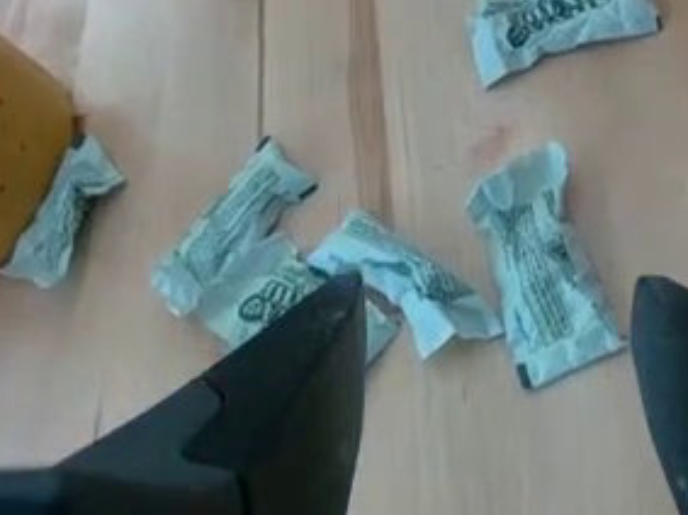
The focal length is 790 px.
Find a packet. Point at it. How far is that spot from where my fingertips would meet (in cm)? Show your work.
Where the fingertips would meet: pixel (502, 309), depth ≈ 11.0 cm
Packet: pixel (560, 334), depth ≈ 18.7 cm
Ahead = object depth − fingertip depth = 18.7 − 11.0 = 7.7 cm
Right of the fingertips ≈ 2.1 cm
Down from the fingertips ≈ 1.9 cm
Straight-line distance = √(ahead² + right² + down²) = √(7.7² + 2.1² + 1.9²) = 8.2 cm
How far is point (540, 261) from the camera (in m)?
0.194
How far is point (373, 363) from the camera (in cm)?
20.7
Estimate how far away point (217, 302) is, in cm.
22.5
